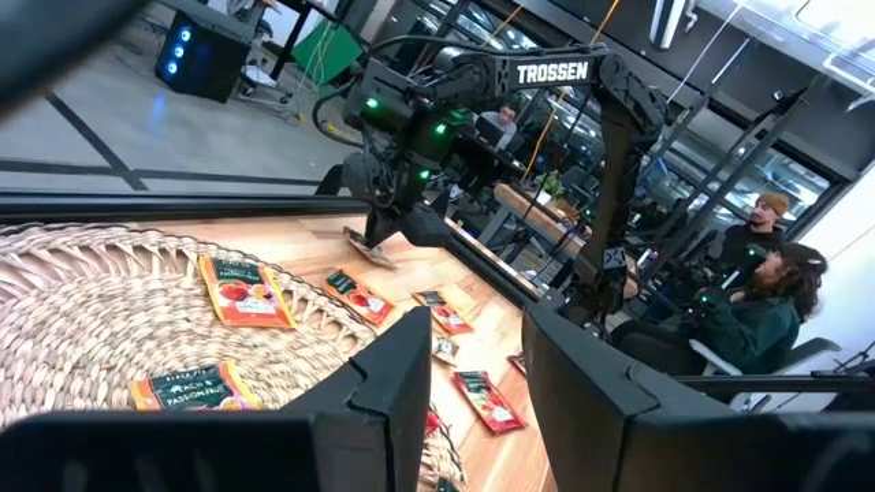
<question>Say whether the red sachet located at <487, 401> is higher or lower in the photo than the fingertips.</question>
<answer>lower</answer>
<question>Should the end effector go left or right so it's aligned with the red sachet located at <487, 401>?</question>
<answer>right</answer>
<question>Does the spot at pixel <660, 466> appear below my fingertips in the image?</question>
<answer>yes</answer>
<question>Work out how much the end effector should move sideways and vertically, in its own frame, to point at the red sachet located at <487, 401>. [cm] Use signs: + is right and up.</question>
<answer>[3.7, -24.4]</answer>
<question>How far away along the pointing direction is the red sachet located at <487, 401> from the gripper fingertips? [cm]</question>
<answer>27.7</answer>
